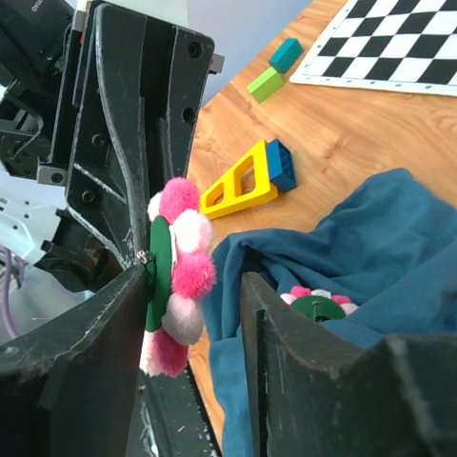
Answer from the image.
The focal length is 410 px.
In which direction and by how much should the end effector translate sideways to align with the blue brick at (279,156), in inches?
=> right by 3.6 inches
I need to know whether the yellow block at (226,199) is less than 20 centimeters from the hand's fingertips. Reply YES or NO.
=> NO
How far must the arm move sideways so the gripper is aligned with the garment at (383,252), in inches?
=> right by 5.9 inches
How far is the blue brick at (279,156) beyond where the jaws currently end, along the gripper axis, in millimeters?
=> 303 millimeters
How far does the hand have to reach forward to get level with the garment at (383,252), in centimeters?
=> 11.8 centimeters
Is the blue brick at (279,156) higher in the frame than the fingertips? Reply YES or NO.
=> YES
